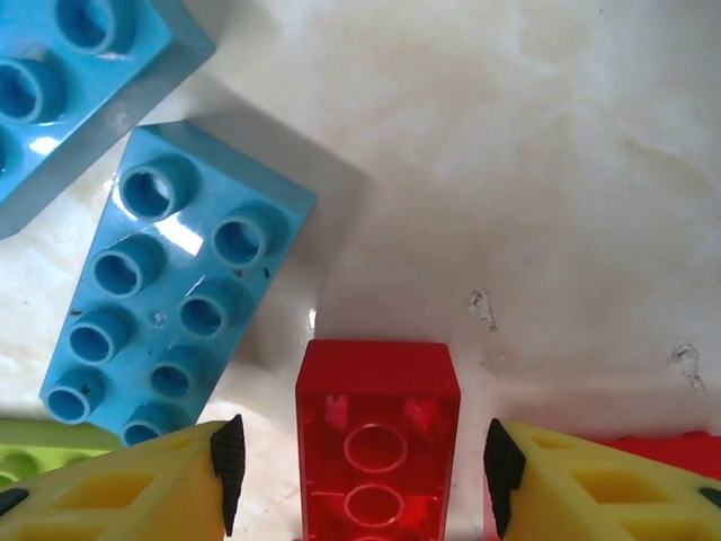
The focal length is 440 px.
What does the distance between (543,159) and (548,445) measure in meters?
0.055

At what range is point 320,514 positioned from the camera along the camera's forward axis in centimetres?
9.7

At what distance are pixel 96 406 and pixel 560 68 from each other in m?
0.114

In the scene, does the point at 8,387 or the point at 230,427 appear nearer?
the point at 230,427

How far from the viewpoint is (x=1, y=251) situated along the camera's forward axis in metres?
0.100

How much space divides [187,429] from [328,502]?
0.034 m

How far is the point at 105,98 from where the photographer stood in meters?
0.070

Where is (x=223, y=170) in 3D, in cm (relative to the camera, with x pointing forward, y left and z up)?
(7.5, 2.3, 1.8)

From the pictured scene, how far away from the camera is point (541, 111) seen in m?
0.086

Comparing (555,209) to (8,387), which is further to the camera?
(8,387)

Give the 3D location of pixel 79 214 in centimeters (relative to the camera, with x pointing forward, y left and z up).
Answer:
(9.6, 6.2, 1.3)

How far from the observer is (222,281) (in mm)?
82

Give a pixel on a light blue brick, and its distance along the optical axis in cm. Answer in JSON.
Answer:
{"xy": [170, 293], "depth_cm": 8.4}

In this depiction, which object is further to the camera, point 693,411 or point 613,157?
point 693,411

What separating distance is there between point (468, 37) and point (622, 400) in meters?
0.093

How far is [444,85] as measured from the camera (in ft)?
0.278

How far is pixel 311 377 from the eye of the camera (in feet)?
0.297

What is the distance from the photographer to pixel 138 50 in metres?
0.067

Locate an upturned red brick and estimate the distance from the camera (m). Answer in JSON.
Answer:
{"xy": [377, 395], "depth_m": 0.086}
